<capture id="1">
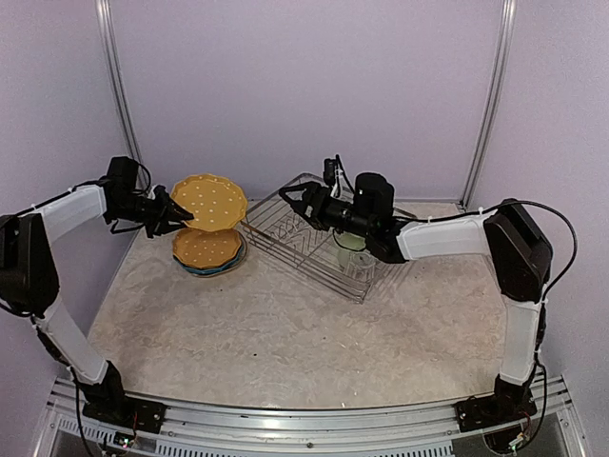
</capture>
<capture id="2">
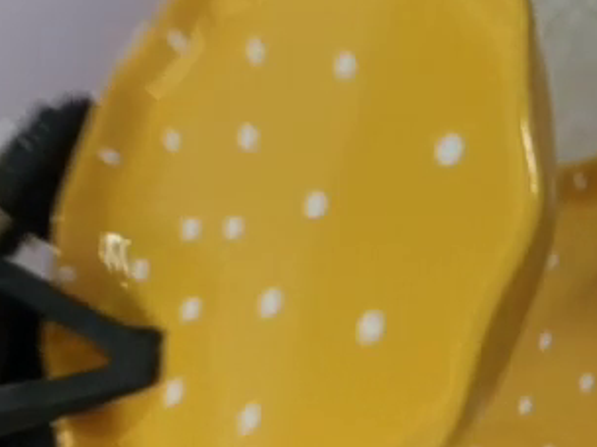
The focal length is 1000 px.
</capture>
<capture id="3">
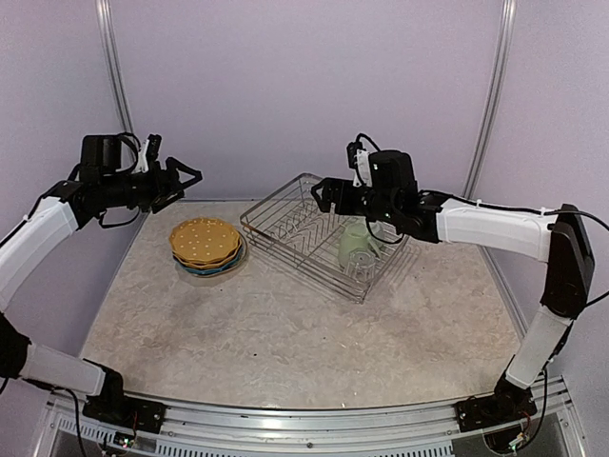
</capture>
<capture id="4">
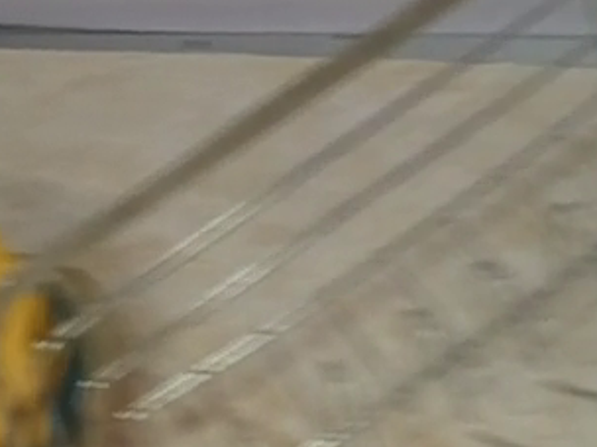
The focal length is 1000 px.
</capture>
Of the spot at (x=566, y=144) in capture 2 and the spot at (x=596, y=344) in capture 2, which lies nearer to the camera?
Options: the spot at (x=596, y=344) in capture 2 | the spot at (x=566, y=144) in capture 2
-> the spot at (x=596, y=344) in capture 2
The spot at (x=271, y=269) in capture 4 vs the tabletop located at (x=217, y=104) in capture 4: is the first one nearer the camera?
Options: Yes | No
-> Yes
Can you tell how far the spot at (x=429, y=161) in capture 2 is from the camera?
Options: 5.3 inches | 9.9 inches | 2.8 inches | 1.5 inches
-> 9.9 inches
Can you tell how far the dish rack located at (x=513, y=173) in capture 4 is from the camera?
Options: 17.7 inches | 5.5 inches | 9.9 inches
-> 17.7 inches
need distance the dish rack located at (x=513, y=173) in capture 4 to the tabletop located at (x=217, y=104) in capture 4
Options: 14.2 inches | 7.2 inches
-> 7.2 inches
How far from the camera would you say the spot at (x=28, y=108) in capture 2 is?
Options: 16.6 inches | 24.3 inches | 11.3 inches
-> 24.3 inches
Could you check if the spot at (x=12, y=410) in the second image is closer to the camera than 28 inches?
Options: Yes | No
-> Yes
